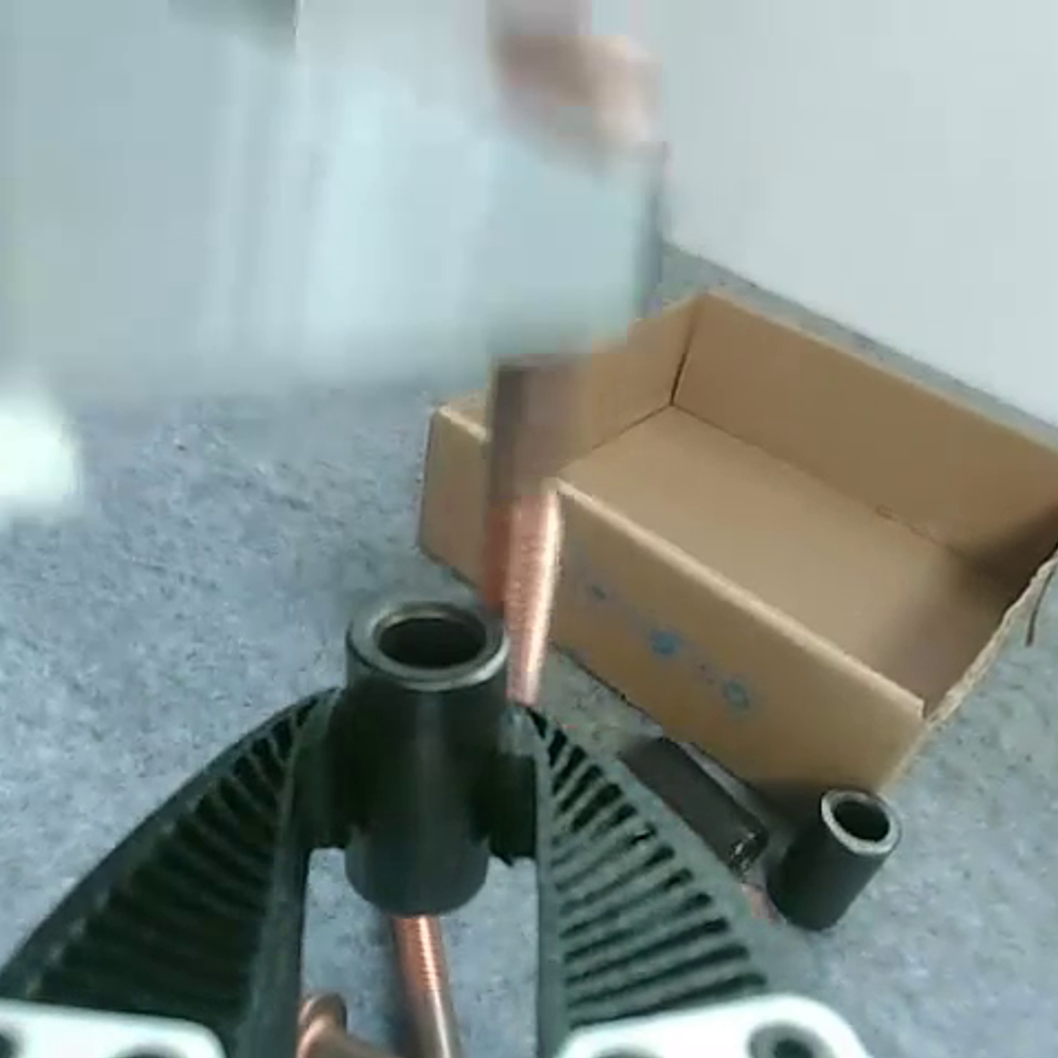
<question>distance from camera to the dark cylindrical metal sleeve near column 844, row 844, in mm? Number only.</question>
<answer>213</answer>
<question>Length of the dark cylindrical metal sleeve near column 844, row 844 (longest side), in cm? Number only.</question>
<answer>3.6</answer>
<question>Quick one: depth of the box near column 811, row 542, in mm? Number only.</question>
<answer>344</answer>
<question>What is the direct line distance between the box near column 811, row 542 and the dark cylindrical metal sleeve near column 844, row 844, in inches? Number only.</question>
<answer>5.9</answer>
